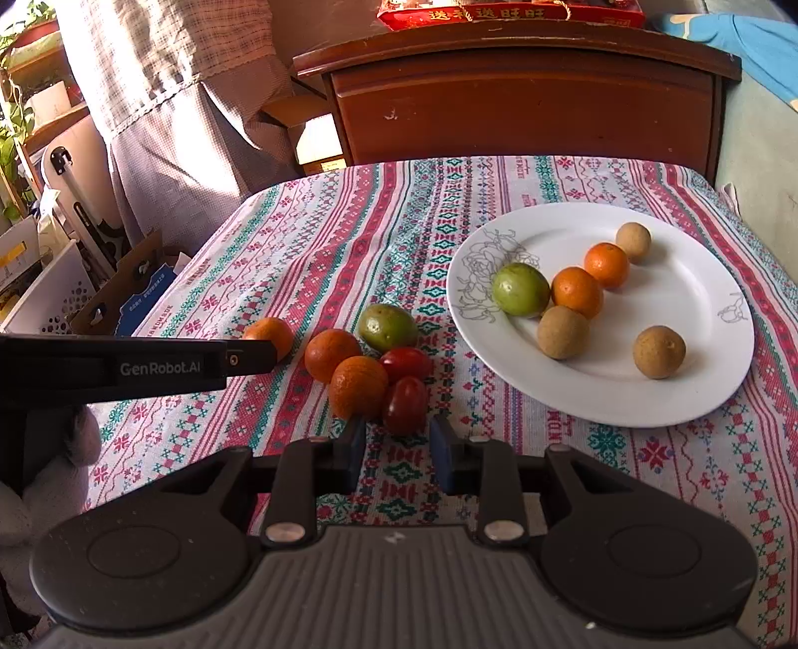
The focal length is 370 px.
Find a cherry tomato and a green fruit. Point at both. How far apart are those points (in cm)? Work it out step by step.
Cherry tomato: pixel (403, 406), depth ≈ 16.8 cm
Green fruit: pixel (386, 327), depth ≈ 19.9 cm
Gap in the image plane ≈ 3.7 cm
Depth gap = 19.9 − 16.8 = 3.1 cm
Straight-line distance = √(gap in the image plane² + depth gap²) = √(3.7² + 3.1²) = 4.8 cm
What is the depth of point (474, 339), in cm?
18.7
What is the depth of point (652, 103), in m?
0.258
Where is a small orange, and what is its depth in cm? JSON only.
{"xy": [605, 260], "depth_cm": 19.5}
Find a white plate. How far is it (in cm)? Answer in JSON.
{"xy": [683, 289], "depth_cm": 19.1}
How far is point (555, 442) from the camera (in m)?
0.151
